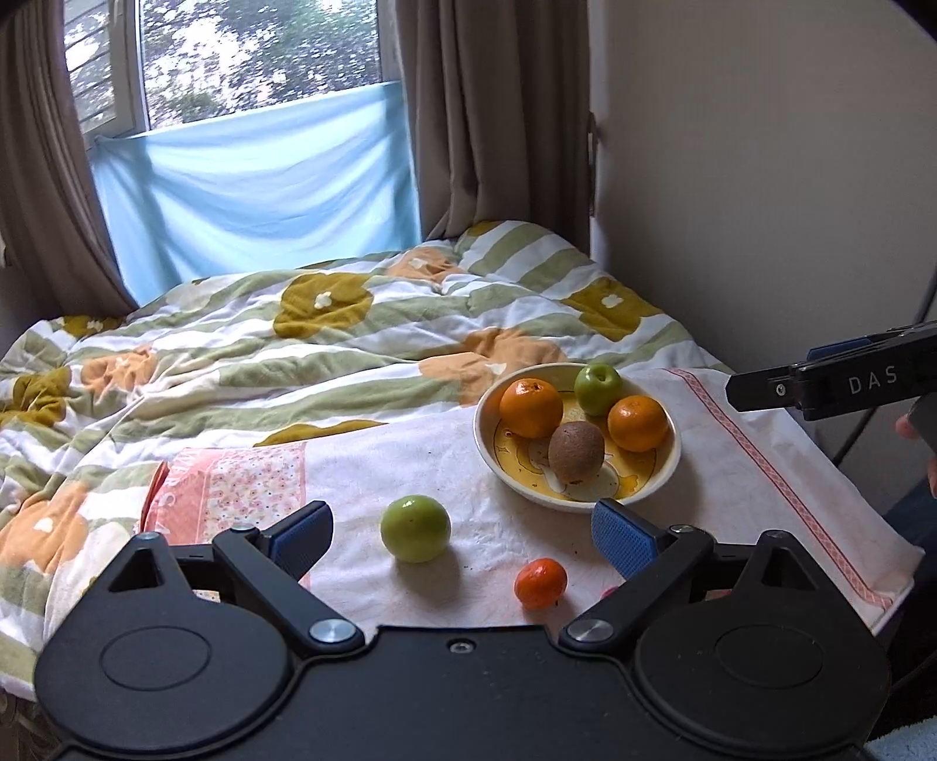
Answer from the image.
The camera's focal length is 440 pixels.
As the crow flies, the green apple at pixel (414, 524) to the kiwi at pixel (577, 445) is 15.3 centimetres.
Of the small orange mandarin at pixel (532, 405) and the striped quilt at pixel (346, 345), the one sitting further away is the striped quilt.
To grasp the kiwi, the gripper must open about 4.9 centimetres.
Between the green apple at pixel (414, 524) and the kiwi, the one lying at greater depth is the kiwi.
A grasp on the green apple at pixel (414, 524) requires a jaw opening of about 5.3 centimetres.
